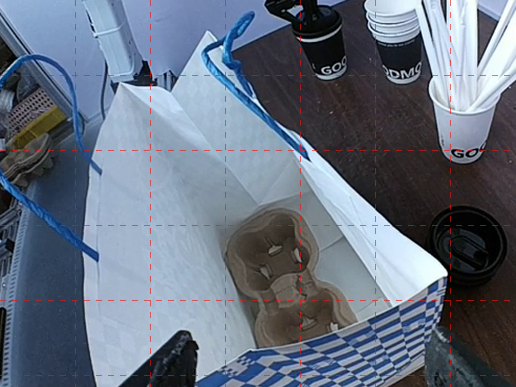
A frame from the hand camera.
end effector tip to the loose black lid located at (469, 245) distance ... 0.317 m
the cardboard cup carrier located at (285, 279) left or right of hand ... Left
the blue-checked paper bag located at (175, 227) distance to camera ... 0.292 m
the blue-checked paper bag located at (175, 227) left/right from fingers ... Left by 0.116 m
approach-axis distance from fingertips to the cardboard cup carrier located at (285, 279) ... 0.231 m
